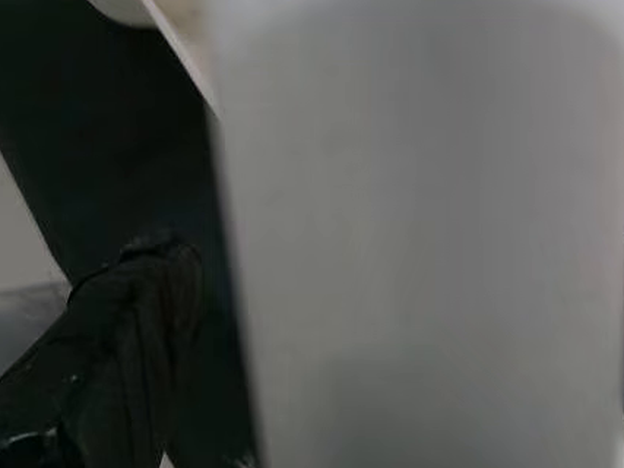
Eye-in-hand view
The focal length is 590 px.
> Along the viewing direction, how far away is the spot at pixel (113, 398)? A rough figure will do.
Depth: 71mm.
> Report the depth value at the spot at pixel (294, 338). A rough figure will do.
It's about 73mm away.
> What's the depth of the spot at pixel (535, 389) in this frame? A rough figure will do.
I'd say 65mm.
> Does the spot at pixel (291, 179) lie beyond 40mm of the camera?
Yes
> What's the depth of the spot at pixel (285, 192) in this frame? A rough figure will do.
66mm or so.
